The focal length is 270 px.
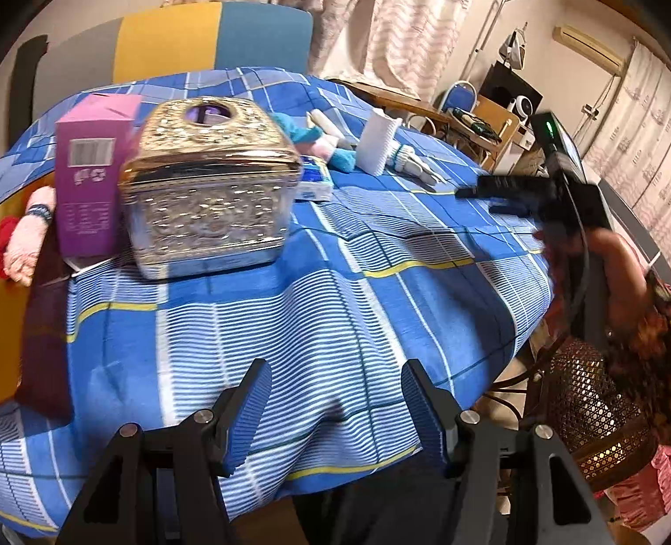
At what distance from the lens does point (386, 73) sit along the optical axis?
112.5cm

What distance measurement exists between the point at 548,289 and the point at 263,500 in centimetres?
47.7

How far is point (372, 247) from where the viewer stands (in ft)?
0.87

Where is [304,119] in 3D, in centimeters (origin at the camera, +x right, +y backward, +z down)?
(-6.7, -52.6, -34.0)

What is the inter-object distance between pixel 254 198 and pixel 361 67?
4.266 feet

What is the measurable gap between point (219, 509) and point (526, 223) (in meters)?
0.67

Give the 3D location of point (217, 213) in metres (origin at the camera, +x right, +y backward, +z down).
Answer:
(-0.074, -0.157, -0.038)

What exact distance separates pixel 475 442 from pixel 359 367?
11.0 cm

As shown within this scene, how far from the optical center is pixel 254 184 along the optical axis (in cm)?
15.7

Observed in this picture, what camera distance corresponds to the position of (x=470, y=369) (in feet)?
0.67

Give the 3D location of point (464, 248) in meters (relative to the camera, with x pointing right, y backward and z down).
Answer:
(0.167, -0.321, -0.034)

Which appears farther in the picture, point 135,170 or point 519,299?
point 519,299

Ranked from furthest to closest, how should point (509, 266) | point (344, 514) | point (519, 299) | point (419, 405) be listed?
point (509, 266) > point (519, 299) > point (344, 514) > point (419, 405)

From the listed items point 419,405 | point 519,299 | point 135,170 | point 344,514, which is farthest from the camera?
point 519,299

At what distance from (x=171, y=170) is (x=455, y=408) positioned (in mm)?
175

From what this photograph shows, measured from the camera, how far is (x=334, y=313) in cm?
17.8

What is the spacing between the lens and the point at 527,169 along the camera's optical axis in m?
2.08

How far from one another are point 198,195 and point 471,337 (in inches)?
9.77

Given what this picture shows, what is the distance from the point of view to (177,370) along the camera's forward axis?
12.9cm

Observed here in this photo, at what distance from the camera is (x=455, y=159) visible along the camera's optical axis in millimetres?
636

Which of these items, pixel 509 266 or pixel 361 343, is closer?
pixel 361 343

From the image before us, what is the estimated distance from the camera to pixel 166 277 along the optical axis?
17.6cm

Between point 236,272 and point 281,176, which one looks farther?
point 236,272
